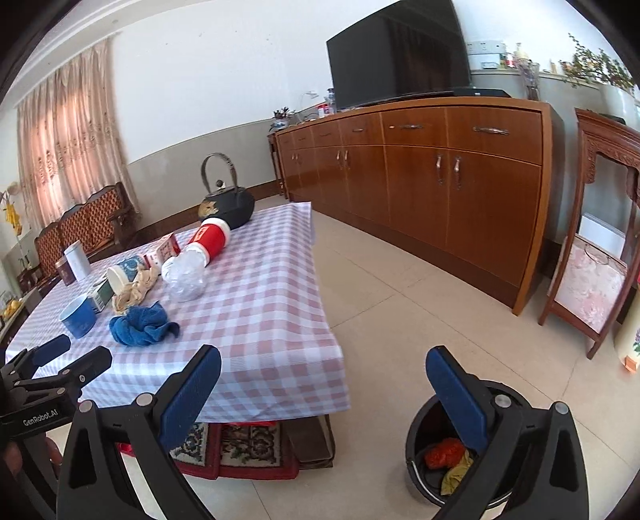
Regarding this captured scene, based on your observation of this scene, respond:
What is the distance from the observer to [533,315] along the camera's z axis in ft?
2.290

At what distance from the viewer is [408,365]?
67.7cm

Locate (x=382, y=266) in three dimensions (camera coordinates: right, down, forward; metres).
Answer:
(0.290, -0.047, 1.172)

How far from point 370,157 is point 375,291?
2.351 ft

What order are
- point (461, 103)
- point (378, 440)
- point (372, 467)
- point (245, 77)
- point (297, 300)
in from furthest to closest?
point (245, 77) → point (461, 103) → point (378, 440) → point (372, 467) → point (297, 300)

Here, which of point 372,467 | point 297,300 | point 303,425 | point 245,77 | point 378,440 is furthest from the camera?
point 245,77

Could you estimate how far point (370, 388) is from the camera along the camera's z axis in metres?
0.637

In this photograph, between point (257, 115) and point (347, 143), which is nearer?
point (347, 143)

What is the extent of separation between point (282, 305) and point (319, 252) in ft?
3.722

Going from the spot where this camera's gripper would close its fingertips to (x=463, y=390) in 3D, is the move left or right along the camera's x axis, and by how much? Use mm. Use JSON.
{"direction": "right", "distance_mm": 49}

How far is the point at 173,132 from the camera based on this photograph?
6.631 feet

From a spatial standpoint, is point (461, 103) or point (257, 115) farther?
point (257, 115)

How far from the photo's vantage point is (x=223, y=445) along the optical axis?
43.6cm

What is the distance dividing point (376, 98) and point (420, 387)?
1579 millimetres

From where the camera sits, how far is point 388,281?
3.477 ft

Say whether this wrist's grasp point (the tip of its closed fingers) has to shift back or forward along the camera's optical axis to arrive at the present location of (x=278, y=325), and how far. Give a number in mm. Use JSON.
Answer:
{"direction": "forward", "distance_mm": 116}

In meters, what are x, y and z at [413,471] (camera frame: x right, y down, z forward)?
(0.128, 0.275, 0.246)

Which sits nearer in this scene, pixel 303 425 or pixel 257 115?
pixel 303 425

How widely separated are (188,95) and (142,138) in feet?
2.328

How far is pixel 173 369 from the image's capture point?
0.217 metres

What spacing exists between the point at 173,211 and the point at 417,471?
305.1 centimetres

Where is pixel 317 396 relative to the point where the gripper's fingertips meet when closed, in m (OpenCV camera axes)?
(-0.007, 0.093, 0.113)

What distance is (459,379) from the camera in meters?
0.075

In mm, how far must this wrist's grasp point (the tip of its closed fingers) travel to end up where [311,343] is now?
104

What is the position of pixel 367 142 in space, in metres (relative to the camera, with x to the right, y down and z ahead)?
(0.236, -0.704, 1.143)

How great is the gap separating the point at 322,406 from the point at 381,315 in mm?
664

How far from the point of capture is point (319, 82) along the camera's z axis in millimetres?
1837
